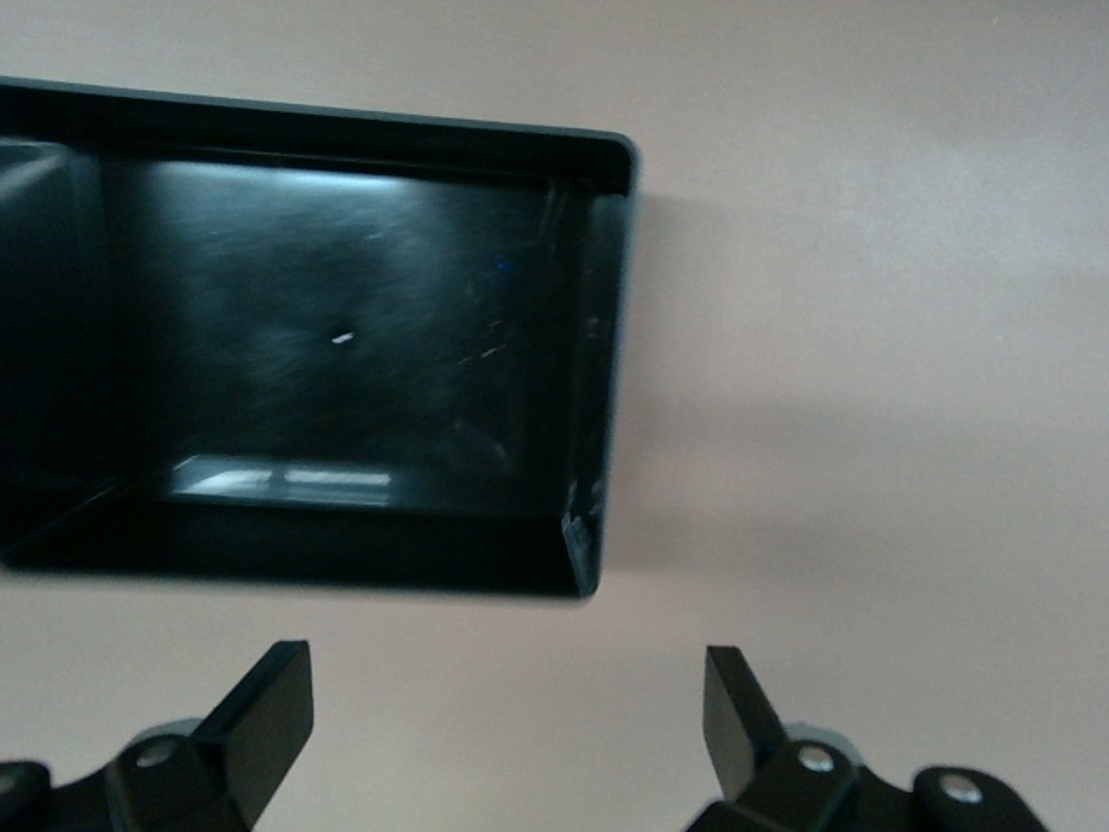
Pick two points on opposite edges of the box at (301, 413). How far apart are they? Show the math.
Real size: about 24.3 cm
Endpoints: (292, 582), (319, 109)
Size in the image = sqrt((319 - 292)^2 + (582 - 109)^2) = 474 px
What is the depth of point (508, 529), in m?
0.44
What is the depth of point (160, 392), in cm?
41.8
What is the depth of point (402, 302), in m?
0.41
